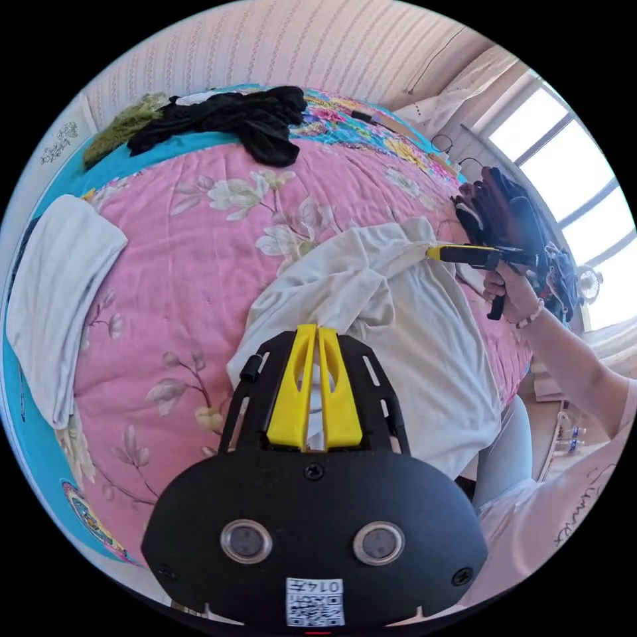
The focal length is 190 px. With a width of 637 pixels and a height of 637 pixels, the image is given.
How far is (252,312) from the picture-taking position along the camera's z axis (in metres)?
0.198

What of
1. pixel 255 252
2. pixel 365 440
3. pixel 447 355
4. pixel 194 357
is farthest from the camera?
pixel 447 355

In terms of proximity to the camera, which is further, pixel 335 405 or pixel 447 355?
pixel 447 355

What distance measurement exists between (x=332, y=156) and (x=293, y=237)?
0.290 meters

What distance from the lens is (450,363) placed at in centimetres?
27.6

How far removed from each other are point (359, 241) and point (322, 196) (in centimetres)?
11.5

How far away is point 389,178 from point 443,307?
1.145 ft

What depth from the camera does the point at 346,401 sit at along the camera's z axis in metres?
0.074

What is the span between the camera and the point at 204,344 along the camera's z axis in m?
0.177

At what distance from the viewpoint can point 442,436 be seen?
9.32 inches

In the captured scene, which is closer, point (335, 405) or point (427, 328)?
point (335, 405)

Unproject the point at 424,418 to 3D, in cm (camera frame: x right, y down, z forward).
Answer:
(15.7, 14.1, 23.6)

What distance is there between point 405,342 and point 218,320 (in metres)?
0.257

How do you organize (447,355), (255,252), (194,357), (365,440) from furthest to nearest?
(447,355) > (255,252) > (194,357) > (365,440)

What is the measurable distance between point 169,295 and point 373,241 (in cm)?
30.7

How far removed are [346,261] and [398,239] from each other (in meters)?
0.132

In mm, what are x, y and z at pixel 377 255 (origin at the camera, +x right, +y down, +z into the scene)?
(92, -112, 278)

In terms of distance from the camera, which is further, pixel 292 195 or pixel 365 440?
pixel 292 195

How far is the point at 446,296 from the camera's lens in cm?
32.0

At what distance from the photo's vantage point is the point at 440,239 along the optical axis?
14.48 inches

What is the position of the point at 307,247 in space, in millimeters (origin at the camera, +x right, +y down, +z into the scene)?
(-18, -110, 252)

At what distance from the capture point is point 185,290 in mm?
184

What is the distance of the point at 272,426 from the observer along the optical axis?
63 millimetres
